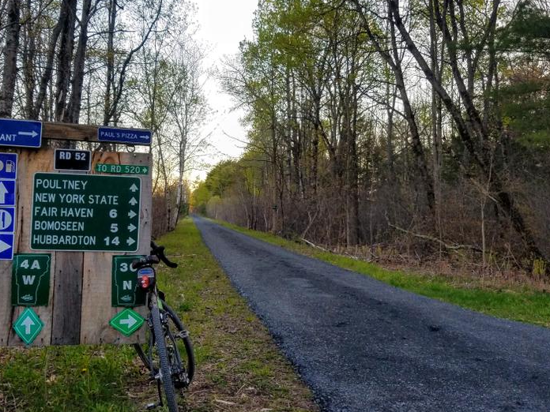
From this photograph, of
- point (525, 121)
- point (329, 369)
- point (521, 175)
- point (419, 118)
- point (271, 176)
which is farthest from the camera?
point (271, 176)

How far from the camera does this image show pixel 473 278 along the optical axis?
1240 centimetres

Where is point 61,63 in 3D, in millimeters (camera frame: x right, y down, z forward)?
(-4628, -3087, 10756)

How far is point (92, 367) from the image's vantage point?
4.85 m

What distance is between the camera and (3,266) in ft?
12.1

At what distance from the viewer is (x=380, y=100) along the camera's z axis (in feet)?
74.3

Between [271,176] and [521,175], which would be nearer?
[521,175]

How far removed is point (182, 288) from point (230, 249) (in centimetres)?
1002

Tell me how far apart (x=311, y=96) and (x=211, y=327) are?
2156 centimetres

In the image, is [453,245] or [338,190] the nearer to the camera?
[453,245]

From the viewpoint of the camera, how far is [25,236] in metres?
3.74

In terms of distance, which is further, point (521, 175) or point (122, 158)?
point (521, 175)

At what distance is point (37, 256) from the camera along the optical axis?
12.4 ft

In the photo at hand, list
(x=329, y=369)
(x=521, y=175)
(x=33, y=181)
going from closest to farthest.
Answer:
(x=33, y=181) < (x=329, y=369) < (x=521, y=175)

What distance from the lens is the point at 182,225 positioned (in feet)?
154

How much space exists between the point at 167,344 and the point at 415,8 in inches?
683

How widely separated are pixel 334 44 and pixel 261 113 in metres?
8.68

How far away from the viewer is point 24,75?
13.3 m

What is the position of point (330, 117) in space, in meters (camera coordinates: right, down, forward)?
(3.00, -4.82, 27.49)

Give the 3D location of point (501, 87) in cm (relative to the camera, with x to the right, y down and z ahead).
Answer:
(526, -277, 1190)

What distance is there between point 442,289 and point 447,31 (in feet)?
26.4

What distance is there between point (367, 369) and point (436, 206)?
11.9 metres

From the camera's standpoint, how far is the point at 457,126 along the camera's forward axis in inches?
538
